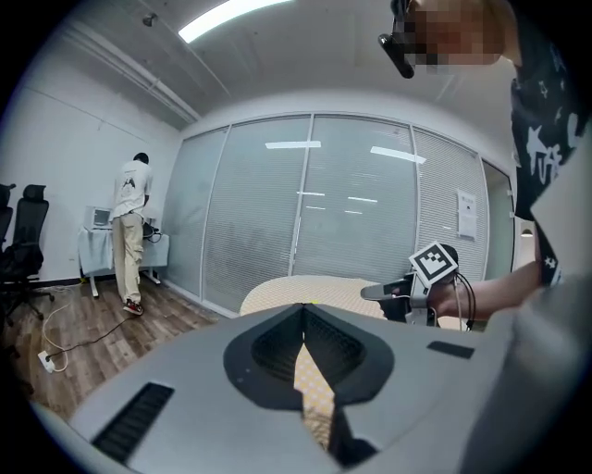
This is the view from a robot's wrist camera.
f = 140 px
From where the picture was taken, the spot at pixel (240, 277) is about 1.36 m away.
From where the picture was taken, the spot at pixel (251, 286) is about 1.33 m away.
From where the picture was taken, the spot at pixel (233, 178) is about 1.42 m away.
